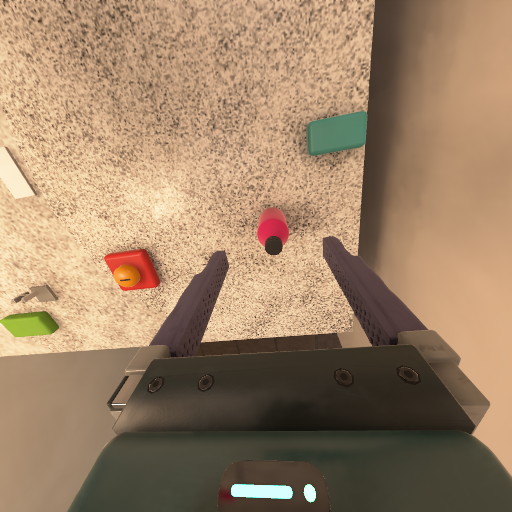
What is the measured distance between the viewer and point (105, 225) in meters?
0.433

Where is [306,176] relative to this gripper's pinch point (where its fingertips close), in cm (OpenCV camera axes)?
(7.9, -14.5, 19.7)

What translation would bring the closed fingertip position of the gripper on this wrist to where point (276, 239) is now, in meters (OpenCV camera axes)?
(0.014, -0.020, 0.108)

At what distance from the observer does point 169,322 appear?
0.095 metres

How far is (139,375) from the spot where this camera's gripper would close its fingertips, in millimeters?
121

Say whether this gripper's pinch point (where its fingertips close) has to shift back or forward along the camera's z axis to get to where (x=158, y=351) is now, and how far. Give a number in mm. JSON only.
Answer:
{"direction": "back", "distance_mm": 90}

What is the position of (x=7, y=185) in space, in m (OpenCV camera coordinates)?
(-0.505, -0.143, 0.399)

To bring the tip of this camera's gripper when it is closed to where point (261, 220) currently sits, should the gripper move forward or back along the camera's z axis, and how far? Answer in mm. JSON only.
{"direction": "forward", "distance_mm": 171}

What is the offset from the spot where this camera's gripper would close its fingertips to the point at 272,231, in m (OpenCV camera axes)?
(0.010, -0.035, 0.134)

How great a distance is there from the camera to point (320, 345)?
1.875 metres

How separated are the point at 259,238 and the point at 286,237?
0.044m

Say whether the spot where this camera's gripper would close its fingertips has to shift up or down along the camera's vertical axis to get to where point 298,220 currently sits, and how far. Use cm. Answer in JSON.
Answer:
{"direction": "up", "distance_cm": 7.0}

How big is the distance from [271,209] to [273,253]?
0.403 feet

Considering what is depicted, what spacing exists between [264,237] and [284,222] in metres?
0.044

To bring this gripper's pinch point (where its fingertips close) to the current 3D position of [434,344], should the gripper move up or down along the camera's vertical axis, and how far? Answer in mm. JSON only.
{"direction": "down", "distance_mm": 31}

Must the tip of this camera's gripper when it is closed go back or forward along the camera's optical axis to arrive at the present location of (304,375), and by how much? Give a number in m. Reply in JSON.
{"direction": "back", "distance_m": 0.115}

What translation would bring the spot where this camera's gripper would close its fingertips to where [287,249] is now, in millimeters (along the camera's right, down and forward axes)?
(55, -12, 266)

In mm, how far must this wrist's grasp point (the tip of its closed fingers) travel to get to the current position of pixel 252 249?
272

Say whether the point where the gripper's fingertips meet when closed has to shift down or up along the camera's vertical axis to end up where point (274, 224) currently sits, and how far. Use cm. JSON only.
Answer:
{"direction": "up", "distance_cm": 4.7}

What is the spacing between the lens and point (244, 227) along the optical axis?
41.6cm
